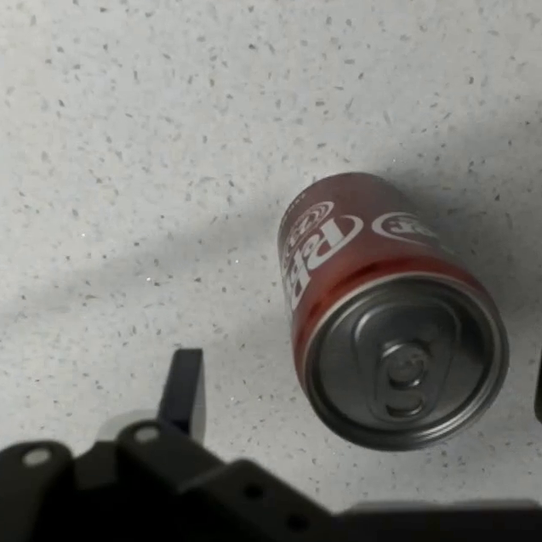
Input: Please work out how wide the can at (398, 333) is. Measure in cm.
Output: 5.3 centimeters.
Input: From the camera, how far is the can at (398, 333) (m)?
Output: 0.159 meters.
